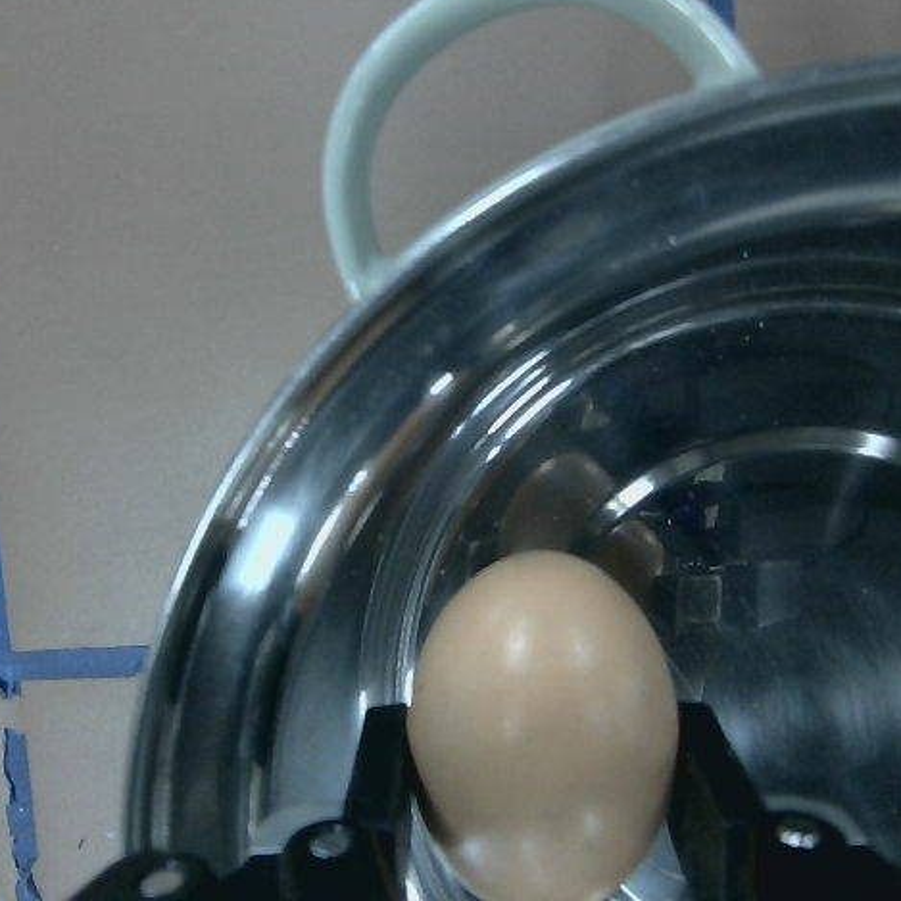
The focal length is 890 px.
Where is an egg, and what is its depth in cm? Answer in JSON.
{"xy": [544, 713], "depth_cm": 12.9}
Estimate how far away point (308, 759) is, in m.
0.160
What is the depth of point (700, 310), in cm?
17.0
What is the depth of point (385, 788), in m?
0.129
